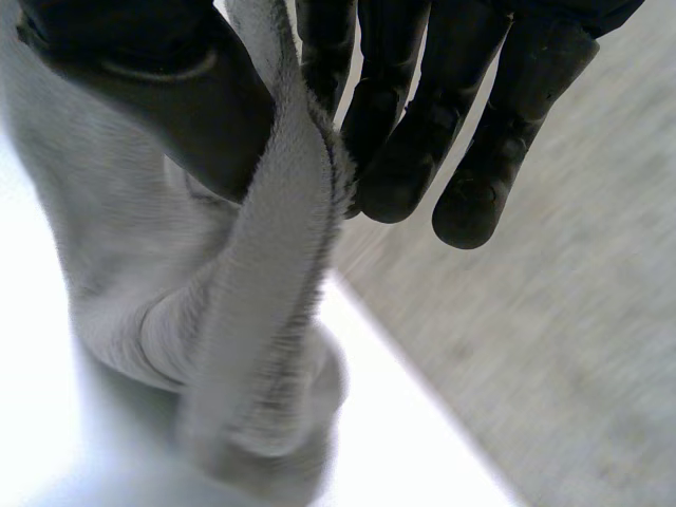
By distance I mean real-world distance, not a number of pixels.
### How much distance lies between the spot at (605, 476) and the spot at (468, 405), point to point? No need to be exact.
0.16 m

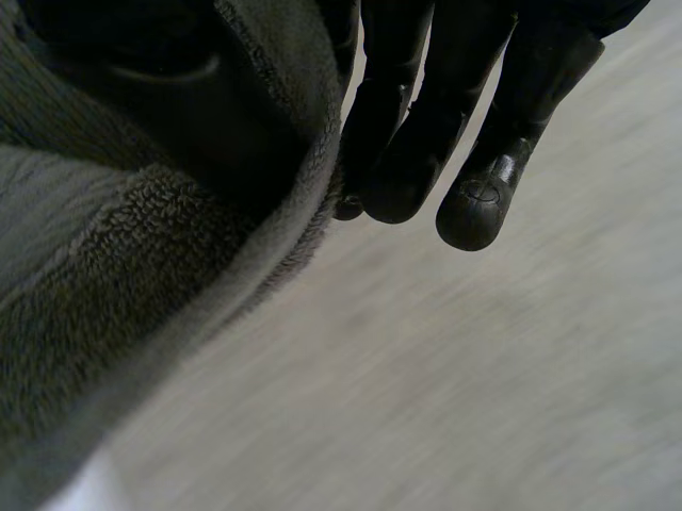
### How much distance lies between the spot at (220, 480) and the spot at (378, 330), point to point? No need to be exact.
0.27 m

